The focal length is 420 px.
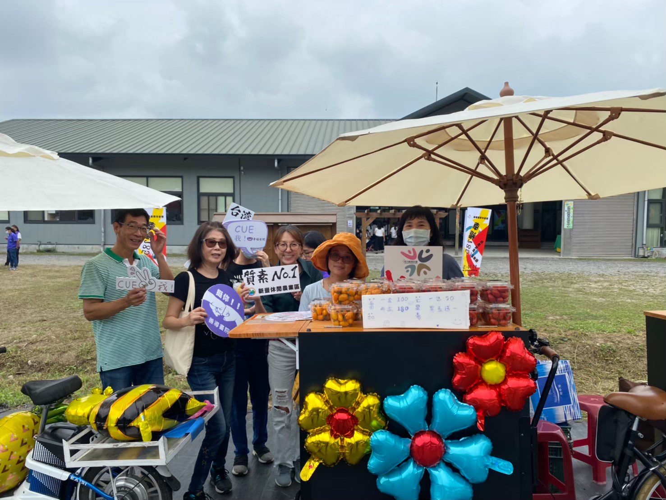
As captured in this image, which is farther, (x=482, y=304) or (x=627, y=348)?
(x=627, y=348)

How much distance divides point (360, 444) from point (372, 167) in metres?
1.91

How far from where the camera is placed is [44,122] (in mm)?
24743

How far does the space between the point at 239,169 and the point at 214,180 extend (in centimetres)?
124

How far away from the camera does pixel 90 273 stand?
258 centimetres

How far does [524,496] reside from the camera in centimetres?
220

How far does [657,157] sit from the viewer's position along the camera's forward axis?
3077mm

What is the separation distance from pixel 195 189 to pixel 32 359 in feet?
45.7

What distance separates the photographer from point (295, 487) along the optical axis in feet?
9.84

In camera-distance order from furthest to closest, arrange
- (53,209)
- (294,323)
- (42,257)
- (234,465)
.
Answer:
1. (42,257)
2. (234,465)
3. (294,323)
4. (53,209)

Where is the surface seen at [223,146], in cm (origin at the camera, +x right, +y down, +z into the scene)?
(-499, -471, 1917)

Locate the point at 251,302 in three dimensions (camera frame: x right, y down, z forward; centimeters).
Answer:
(-68, 44, 350)

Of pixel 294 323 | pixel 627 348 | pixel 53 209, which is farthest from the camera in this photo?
pixel 627 348

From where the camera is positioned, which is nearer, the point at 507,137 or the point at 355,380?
the point at 355,380

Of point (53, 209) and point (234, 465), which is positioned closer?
point (53, 209)

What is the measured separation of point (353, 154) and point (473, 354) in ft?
4.28

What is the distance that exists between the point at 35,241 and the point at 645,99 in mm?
23203

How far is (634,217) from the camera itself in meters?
18.0

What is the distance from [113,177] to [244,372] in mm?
1690

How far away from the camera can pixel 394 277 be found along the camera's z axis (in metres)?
2.66

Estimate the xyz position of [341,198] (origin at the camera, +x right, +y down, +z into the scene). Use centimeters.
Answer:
(7, -42, 345)

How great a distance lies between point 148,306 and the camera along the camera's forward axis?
2.87 m

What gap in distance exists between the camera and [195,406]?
2368mm
